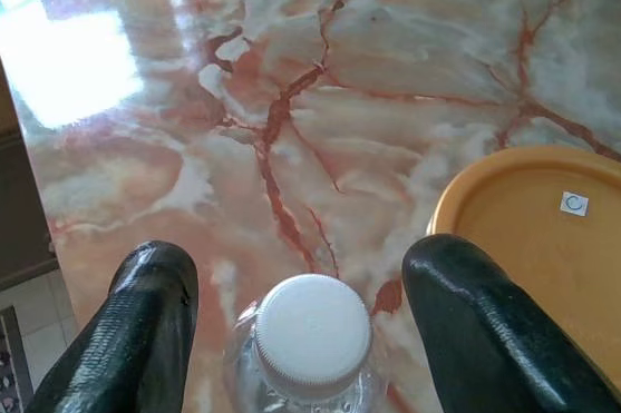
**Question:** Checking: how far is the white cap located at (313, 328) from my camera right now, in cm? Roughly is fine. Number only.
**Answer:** 11

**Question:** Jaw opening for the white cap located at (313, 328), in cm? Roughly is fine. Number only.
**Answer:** 3

